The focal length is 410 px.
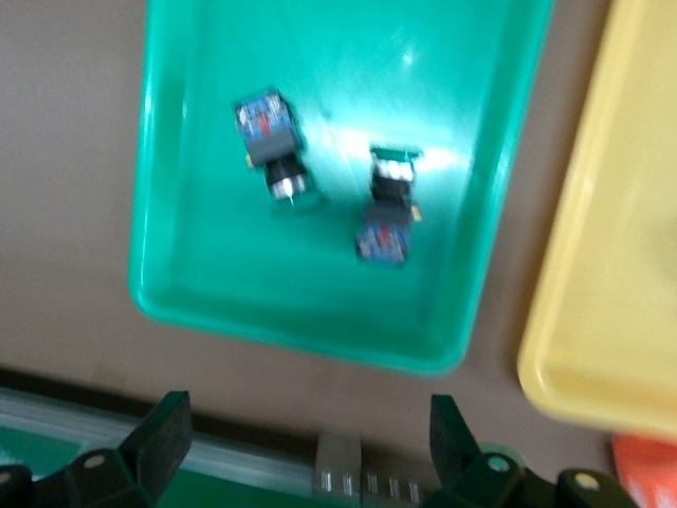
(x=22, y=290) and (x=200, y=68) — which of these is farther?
(x=22, y=290)

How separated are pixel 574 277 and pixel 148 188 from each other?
0.313 metres

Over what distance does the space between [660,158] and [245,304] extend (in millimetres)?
311

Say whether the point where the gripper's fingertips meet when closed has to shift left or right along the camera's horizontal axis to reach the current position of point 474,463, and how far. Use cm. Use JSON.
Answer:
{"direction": "right", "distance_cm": 4.6}

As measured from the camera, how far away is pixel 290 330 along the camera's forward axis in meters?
0.305

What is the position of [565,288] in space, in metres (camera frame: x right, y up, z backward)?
(0.163, -0.024, -0.296)

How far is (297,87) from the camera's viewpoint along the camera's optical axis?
0.289 m

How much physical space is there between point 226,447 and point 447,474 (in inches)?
8.87

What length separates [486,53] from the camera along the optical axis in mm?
273

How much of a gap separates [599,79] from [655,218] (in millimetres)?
108

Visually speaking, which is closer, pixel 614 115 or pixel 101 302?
pixel 614 115

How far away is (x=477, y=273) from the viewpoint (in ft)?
0.921

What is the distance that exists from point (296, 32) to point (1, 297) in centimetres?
32.5

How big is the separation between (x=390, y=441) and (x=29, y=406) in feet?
0.908

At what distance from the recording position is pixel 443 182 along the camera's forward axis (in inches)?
11.50

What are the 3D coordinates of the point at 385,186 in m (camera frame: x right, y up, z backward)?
(0.029, 0.046, -0.271)

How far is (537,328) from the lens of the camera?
0.917ft

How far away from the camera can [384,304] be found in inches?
12.30

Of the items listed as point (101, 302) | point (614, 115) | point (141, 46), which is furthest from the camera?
point (101, 302)

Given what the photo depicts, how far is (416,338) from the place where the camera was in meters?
0.311

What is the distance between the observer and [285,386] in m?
0.334

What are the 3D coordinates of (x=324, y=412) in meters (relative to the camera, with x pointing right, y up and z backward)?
(-0.014, -0.128, -0.335)

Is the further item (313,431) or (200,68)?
(313,431)

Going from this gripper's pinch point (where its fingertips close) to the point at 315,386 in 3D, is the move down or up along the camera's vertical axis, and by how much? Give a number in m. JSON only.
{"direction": "down", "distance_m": 0.046}

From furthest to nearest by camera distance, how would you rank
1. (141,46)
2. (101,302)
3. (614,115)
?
(101,302)
(141,46)
(614,115)

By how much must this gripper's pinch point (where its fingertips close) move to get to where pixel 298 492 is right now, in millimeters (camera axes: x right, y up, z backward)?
(-17, -98, -107)

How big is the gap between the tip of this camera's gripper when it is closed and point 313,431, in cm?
19.5
